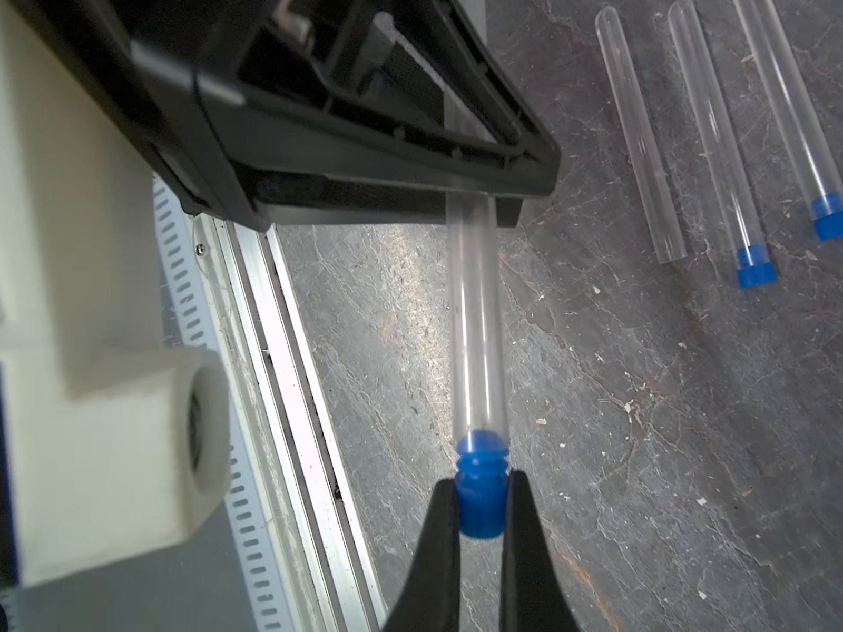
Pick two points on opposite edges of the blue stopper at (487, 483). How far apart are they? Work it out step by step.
Actual span ≈ 1.3 cm
Opposite edges: (455, 483), (508, 484)
Apparent span = sqrt((508 - 455)^2 + (484 - 483)^2) = 53 px
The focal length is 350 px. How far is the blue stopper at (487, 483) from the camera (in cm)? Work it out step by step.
Distance from the camera = focal length * actual span / apparent span = 350 * 1.3 / 53 = 8.6 cm
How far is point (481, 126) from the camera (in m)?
0.103
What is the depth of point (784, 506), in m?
0.200
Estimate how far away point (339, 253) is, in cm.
27.7
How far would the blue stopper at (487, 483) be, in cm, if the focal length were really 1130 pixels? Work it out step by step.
Distance from the camera = focal length * actual span / apparent span = 1130 * 1.3 / 53 = 27.7 cm
